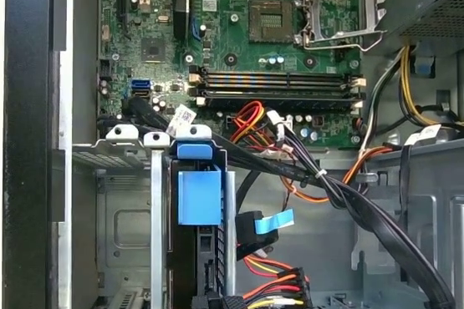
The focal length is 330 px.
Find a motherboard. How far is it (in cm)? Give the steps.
Position in the image: (210, 47)
Edge pixels: (99, 64), (359, 64)
Size in pixels = 359 - 99 = 260 px
True size ~ 24.2 cm
Depth = focal length * true size / size in pixels = 330 * 24.2 / 260 = 30.7 cm
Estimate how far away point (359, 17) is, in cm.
30.9
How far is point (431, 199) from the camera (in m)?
0.23
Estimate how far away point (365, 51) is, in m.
0.32
